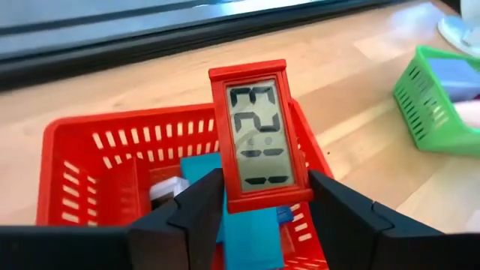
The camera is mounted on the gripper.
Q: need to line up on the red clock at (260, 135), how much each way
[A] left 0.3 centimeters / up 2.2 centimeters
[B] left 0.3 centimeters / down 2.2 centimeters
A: [A] left 0.3 centimeters / up 2.2 centimeters
